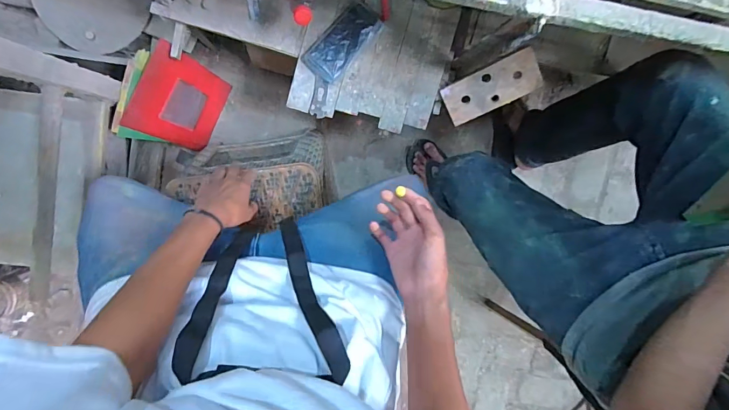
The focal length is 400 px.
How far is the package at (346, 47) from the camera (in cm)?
82.8
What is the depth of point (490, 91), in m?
0.826
